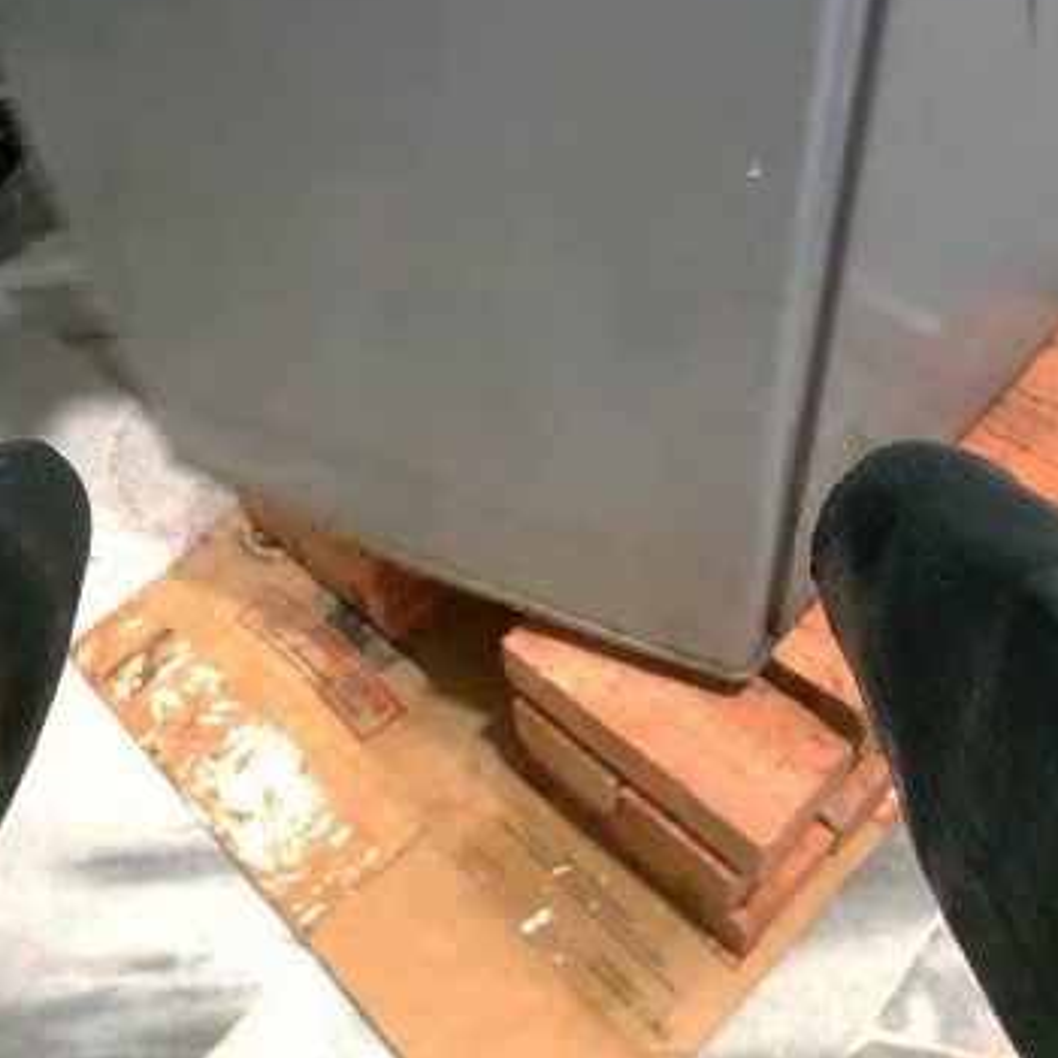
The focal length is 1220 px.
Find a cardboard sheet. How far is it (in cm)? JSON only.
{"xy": [530, 977], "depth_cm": 84.7}
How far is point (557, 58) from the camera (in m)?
0.477
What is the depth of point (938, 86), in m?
0.485
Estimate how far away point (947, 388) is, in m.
0.743
